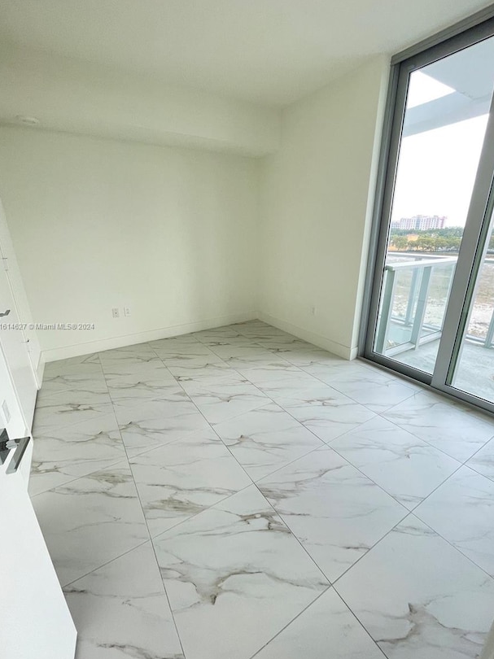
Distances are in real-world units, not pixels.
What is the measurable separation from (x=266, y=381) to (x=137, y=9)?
285cm

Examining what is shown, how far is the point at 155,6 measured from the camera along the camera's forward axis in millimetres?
1859

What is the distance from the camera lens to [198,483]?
1.77 meters

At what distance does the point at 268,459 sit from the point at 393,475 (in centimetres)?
75

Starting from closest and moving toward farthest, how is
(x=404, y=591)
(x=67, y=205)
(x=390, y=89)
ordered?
(x=404, y=591) < (x=390, y=89) < (x=67, y=205)

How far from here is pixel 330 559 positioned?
137 centimetres

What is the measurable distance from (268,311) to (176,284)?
1378 mm

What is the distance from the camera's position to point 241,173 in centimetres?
396

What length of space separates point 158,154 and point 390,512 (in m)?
3.84

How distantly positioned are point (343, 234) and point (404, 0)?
1.62 metres

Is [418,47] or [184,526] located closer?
[184,526]

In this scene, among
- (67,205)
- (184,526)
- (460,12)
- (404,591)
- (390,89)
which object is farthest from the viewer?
(67,205)

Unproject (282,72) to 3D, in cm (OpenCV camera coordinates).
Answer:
(32, -226, 265)

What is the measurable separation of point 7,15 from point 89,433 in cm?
280

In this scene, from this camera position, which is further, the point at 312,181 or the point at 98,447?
the point at 312,181

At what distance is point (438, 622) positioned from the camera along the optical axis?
3.81 ft

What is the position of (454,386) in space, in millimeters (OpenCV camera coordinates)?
(1765, 479, 2573)

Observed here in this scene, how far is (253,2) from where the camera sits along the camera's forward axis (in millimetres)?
1818

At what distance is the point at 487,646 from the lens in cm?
62

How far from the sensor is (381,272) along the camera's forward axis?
2988 mm

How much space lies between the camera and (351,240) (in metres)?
2.98

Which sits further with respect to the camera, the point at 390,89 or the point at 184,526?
the point at 390,89

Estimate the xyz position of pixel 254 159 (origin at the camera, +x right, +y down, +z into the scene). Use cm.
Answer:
(10, -226, 400)
